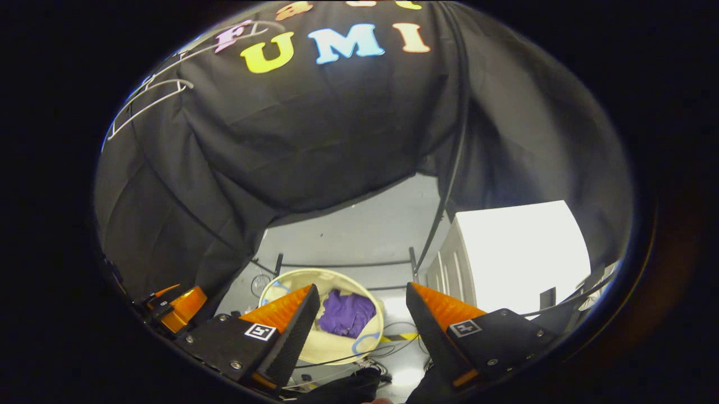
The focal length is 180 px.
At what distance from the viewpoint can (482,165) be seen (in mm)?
850

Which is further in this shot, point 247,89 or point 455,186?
point 455,186

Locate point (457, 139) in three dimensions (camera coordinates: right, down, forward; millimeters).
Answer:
(162, -126, 254)

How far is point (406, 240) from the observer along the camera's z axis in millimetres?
1016

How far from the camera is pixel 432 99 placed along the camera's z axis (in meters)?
0.869

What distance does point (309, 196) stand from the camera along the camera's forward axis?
1.258m

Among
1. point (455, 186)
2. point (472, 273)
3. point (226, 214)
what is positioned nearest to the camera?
point (472, 273)

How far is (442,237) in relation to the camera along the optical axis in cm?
100.3

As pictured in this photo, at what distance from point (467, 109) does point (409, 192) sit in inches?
42.77

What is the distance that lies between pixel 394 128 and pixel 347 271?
3.340 feet

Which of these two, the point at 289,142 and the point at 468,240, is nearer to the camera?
the point at 468,240

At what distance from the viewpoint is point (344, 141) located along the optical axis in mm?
1036

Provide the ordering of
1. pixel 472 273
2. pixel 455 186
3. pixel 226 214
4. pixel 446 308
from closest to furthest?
pixel 446 308, pixel 472 273, pixel 226 214, pixel 455 186

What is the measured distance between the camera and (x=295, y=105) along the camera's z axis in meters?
0.806

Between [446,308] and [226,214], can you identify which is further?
[226,214]

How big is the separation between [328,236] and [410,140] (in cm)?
91.6

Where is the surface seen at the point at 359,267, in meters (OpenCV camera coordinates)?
(-0.009, 0.389, 0.961)

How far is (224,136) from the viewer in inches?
30.80

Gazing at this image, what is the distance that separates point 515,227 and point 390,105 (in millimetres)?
955

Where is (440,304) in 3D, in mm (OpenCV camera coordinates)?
(54, 76, 98)

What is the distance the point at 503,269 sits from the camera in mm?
293

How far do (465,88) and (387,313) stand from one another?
0.989 metres

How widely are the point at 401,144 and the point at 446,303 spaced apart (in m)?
1.198
